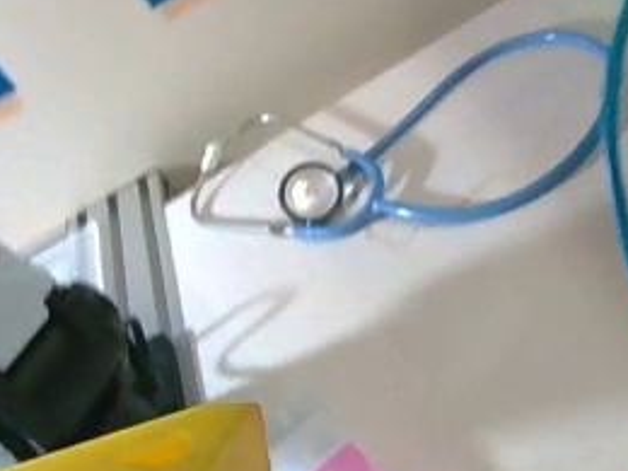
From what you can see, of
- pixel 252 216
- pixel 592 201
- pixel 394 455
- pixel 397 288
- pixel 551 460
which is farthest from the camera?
pixel 252 216

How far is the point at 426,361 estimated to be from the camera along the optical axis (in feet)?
1.79

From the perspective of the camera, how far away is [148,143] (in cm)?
83.5

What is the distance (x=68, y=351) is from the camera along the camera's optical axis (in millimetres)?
510

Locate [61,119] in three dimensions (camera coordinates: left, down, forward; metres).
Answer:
(0.203, -0.097, 0.806)

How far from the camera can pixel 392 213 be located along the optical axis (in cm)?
64.7

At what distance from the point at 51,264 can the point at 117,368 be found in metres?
0.31

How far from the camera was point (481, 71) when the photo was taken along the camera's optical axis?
711 mm

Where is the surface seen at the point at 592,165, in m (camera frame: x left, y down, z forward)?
(-0.176, -0.043, 0.582)

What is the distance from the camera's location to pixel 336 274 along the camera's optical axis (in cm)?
63.7

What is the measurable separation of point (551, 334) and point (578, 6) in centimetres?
31.0

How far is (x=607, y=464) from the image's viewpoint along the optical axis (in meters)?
0.45

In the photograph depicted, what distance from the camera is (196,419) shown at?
9.2 cm

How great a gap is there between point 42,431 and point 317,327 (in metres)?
0.18

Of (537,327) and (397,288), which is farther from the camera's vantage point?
(397,288)

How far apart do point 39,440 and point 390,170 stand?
296 millimetres

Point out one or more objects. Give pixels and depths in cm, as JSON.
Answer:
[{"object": "blue tube", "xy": [486, 136], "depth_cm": 65.4}]
